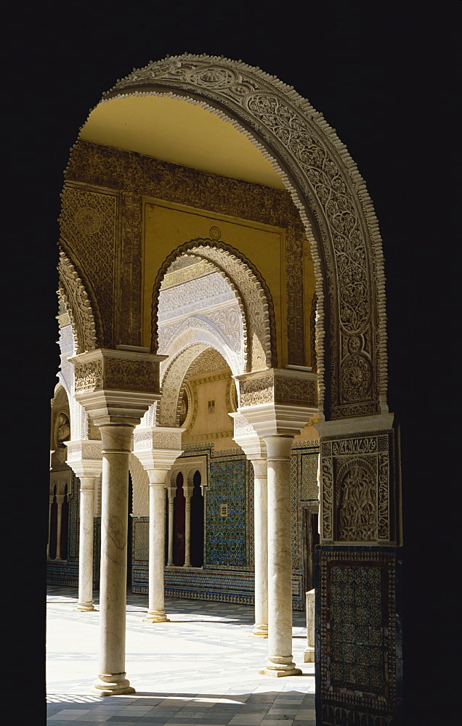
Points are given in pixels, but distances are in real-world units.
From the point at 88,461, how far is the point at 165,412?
6.65 ft

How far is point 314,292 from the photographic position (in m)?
8.31

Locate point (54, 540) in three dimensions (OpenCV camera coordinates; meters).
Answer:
(-3.84, 3.87, 18.91)

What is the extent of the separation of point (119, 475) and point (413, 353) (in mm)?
3193

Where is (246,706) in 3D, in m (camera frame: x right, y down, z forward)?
(0.11, 2.51, 6.34)

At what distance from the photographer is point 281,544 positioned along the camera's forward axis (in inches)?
291

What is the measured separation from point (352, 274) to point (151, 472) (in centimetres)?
746

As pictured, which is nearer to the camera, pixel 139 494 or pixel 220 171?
pixel 220 171

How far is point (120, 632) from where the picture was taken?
22.0ft

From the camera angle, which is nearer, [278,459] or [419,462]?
[419,462]

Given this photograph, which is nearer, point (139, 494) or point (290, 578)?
point (290, 578)

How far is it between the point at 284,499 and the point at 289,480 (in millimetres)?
183

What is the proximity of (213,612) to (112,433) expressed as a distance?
706 cm

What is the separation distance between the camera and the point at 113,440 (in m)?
7.05

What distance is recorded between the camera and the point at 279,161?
4.77 m

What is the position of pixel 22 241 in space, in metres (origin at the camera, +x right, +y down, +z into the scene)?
(-0.72, -0.42, 3.01)

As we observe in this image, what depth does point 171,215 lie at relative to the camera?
749 cm

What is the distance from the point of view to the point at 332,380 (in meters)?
4.73

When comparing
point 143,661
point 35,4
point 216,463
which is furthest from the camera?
point 216,463

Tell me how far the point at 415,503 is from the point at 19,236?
241 cm

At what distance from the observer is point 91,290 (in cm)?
686

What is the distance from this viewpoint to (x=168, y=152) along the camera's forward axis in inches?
288

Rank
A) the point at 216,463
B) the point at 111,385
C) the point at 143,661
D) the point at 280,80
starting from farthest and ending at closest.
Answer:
the point at 216,463 > the point at 143,661 > the point at 111,385 > the point at 280,80
